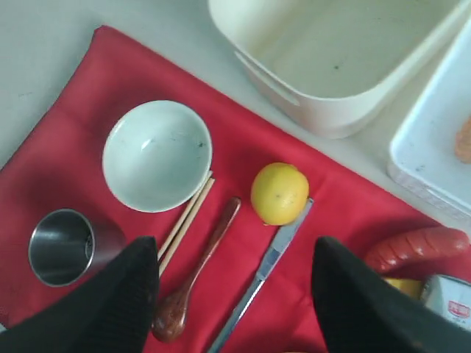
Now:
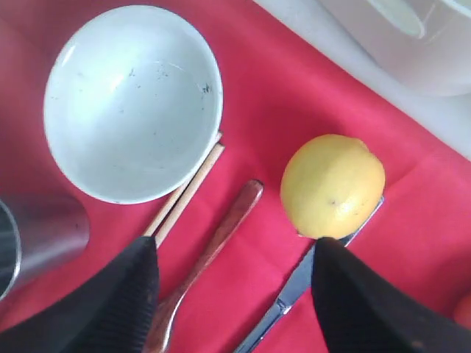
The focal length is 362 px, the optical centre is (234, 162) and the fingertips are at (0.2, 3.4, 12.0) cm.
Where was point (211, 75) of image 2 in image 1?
[203, 136]
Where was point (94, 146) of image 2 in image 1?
[132, 183]
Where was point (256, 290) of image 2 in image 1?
[242, 270]
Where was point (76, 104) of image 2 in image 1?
[120, 159]
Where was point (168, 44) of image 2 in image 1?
[175, 121]
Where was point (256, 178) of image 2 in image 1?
[236, 195]
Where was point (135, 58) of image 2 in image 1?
[155, 130]
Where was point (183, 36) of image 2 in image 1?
[186, 115]
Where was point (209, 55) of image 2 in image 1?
[201, 124]
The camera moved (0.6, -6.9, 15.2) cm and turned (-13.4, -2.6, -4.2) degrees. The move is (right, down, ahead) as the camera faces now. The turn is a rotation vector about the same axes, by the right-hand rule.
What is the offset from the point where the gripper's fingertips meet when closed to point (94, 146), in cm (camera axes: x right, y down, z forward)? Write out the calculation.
In image 1: (132, 183)
Lens distortion: small
Corrected for the turn = (132, 183) rotated by (13.4, 2.6, 4.2) degrees = (150, 91)
Shift in x = 150 − 94 = 56 px
Pixels from centre = 150 − 234 = -84 px
Depth = (focal length × move right − pixels from centre × move ahead) ÷ shift = (362 × 0.6 − (-84) × 15.2) ÷ 56 = (217.2 − (-1276.8)) ÷ 56 = 1494 ÷ 56 = 26.7 cm
Right of the camera = (x − centre x) × depth ÷ focal length = (94 − 234) × 26.7 ÷ 362 = -10.3 cm
Down from the camera = (y − centre y) × depth ÷ focal length = (146 − 162) × 26.7 ÷ 362 = -1.2 cm
From the fingertips = (right, down, depth) − fingertips = (-10.3, -1.2, 26.7) − (0.2, 3.4, 12.0) = (-10.5, -4.6, 14.7) cm
Between the fingers? no
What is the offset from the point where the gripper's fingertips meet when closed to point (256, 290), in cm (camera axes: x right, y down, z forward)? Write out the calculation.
In image 1: (242, 270)
Lens distortion: small
Corrected for the turn = (242, 270) rotated by (13.4, 2.6, 4.2) degrees = (253, 183)
Shift in y = 183 − 290 = -107 px
Pixels from centre = 183 − 162 = 21 px
Depth = (focal length × move down − pixels from centre × move ahead) ÷ shift = (362 × (-6.9) − 21 × 15.2) ÷ (-107) = (-2497.8 − 319.2) ÷ (-107) = -2817 ÷ (-107) = 26.3 cm
Right of the camera = (x − centre x) × depth ÷ focal length = (256 − 234) × 26.3 ÷ 362 = 1.6 cm
Down from the camera = (y − centre y) × depth ÷ focal length = (290 − 162) × 26.3 ÷ 362 = 9.3 cm
From the fingertips = (right, down, depth) − fingertips = (1.6, 9.3, 26.3) − (0.2, 3.4, 12.0) = (1.4, 5.9, 14.3) cm
Between the fingers? no
